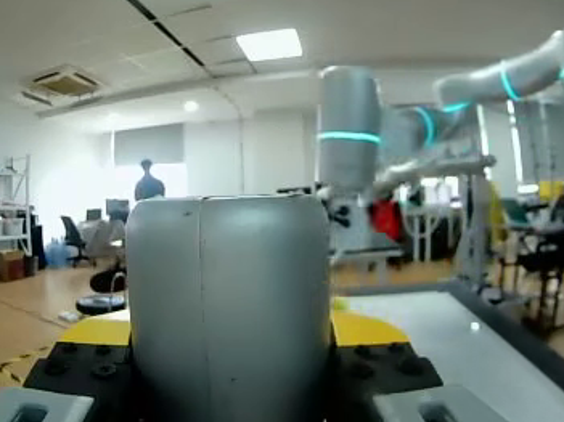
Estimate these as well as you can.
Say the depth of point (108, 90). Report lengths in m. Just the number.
4.06
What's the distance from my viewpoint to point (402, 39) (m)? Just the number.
3.19
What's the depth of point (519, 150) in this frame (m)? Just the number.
4.21
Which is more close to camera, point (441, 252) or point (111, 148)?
point (441, 252)
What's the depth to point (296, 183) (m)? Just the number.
4.87
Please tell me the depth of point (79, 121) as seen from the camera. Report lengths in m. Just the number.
4.62
